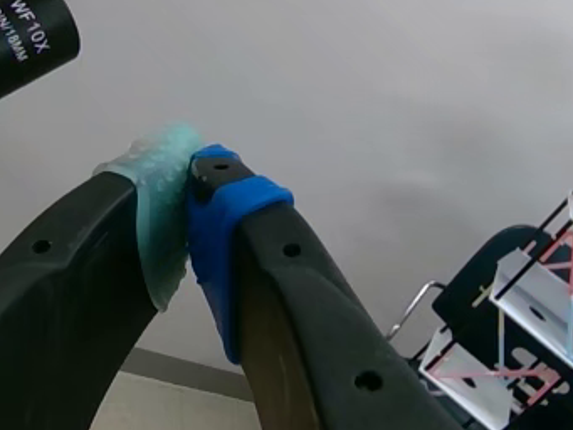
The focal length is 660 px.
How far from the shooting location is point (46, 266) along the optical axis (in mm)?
84

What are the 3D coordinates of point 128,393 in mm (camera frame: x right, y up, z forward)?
(-362, -407, 1520)

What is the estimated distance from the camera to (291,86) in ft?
3.533

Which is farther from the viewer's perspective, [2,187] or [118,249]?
[2,187]

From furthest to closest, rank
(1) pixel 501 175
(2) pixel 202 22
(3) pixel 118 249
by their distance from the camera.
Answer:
1. (1) pixel 501 175
2. (2) pixel 202 22
3. (3) pixel 118 249

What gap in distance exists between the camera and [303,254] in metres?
0.090

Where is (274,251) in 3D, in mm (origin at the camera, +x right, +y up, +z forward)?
(-2, -5, 91)

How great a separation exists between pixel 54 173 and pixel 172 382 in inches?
27.33

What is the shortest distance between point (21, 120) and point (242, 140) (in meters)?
0.370

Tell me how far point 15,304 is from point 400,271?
4.446ft

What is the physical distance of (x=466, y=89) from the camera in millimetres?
1123

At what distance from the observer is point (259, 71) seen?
1049 millimetres

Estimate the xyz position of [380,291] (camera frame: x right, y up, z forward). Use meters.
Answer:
(0.198, -0.160, 1.435)

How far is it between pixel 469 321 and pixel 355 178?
12.64 inches

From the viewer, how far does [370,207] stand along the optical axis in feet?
4.186

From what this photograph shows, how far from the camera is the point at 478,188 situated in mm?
1272

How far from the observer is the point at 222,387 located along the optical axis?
5.393 ft

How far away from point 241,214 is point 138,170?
23mm

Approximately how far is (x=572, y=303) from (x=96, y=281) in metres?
0.908

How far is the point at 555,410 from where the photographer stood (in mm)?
1132

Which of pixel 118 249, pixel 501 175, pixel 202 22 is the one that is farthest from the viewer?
pixel 501 175

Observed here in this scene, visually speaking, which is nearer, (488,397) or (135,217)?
(135,217)
